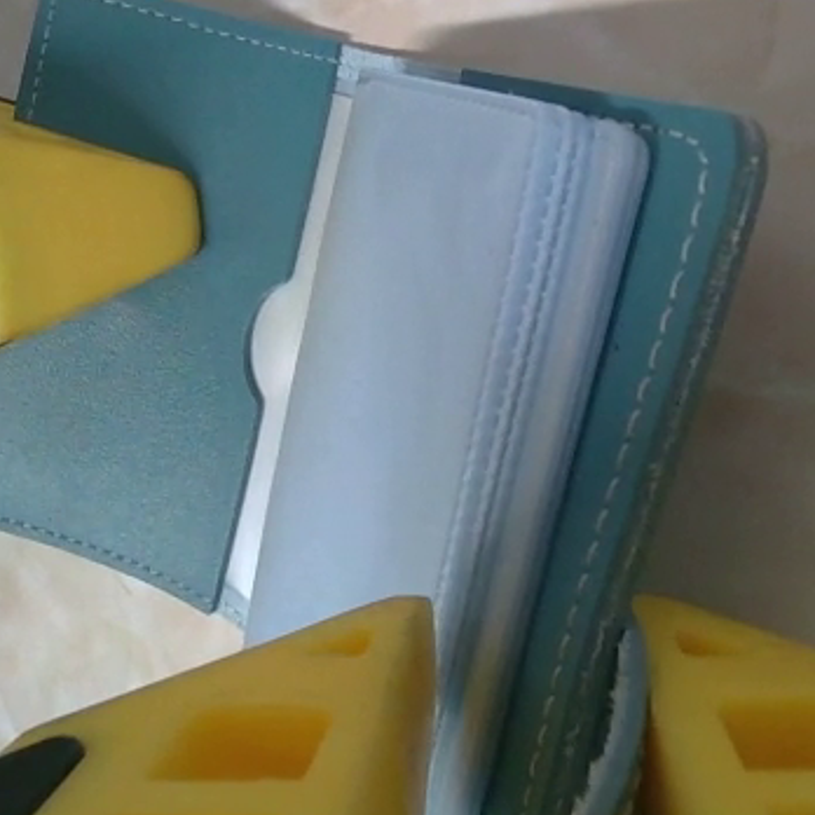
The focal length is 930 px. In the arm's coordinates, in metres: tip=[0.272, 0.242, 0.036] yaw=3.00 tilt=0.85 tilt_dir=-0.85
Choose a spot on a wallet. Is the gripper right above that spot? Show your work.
Wallet: at (418, 366)
Going straight down, the gripper lands at: (544, 634)
Offset right in the image ~ -0.018 m
Offset up in the image ~ 0.028 m
Image right, in the arm's axes = (cos(yaw), sin(yaw)) = (cos(3.00), sin(3.00)) = (-0.990, 0.141)
Image up, in the arm's axes = (-sin(yaw), cos(yaw)) = (-0.141, -0.990)
Move = offset right * image right + offset up * image up = -0.018 * (-0.990, 0.141) + 0.028 * (-0.141, -0.990) = (0.014, -0.030) m
Target = tip + move = (0.272, 0.242) + (0.014, -0.030) = (0.286, 0.212) m
Distance to move = sqrt(0.014**2 + (-0.030)**2) = 0.033 m
Lined up (within 0.02 m)? 0.033 >= 0.02, so no
